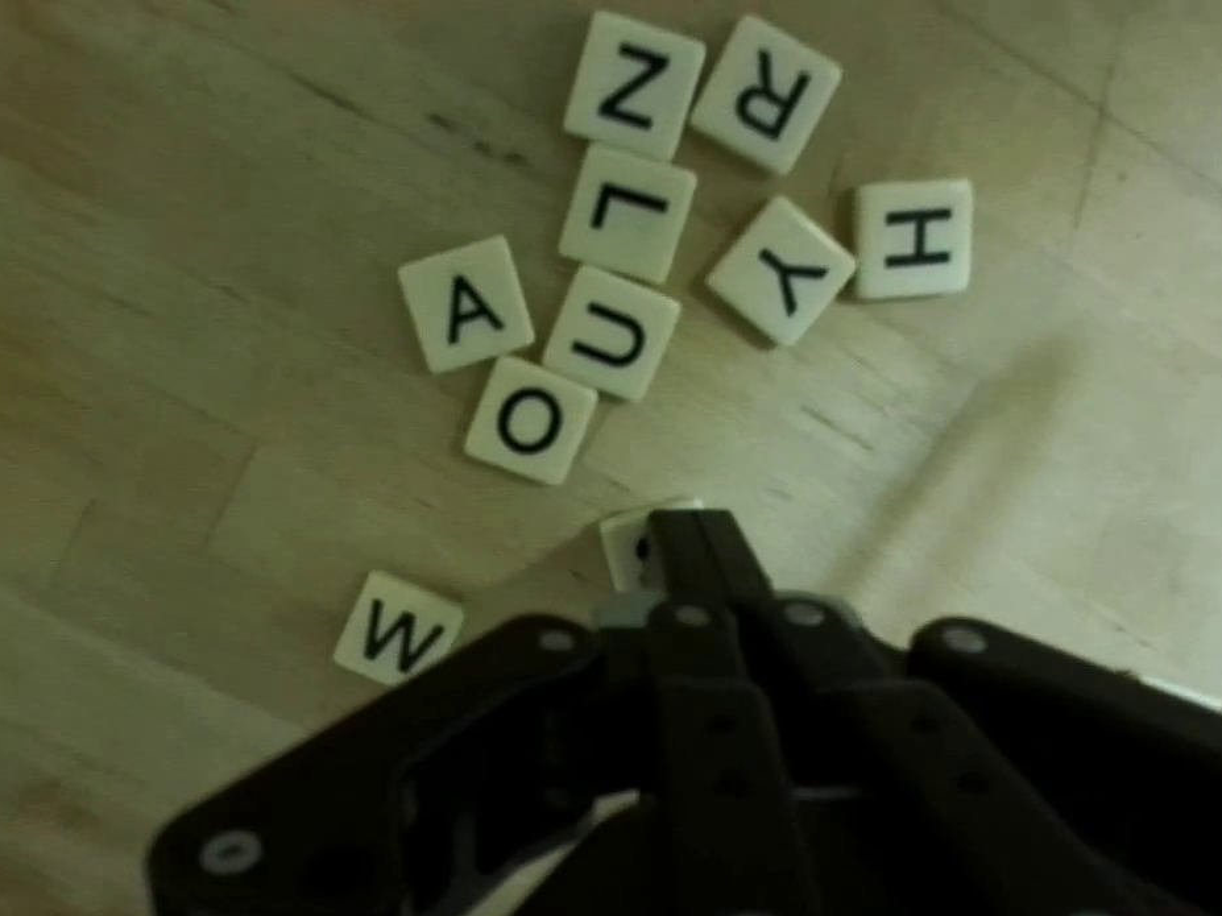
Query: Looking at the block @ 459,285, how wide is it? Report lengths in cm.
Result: 1.8 centimetres
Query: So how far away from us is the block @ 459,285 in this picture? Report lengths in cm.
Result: 16.0 centimetres
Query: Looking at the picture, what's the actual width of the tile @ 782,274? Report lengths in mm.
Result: 19 millimetres
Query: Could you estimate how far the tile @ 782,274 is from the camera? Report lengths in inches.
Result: 6.3 inches
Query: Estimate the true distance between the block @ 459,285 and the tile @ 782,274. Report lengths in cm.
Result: 5.4 centimetres
